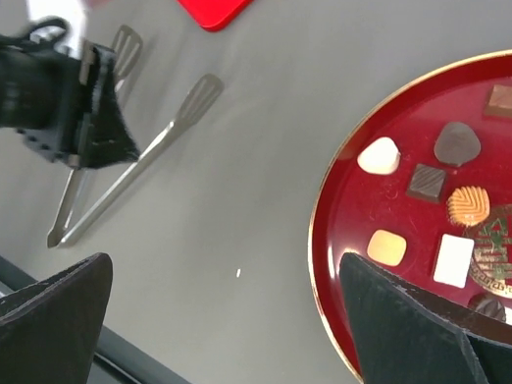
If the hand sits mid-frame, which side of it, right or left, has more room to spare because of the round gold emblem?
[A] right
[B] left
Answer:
[B]
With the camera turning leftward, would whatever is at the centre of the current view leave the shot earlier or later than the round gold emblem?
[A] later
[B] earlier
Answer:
[A]
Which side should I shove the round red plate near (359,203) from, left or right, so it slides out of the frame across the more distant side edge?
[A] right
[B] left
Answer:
[A]
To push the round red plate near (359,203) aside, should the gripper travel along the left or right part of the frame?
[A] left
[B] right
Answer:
[B]
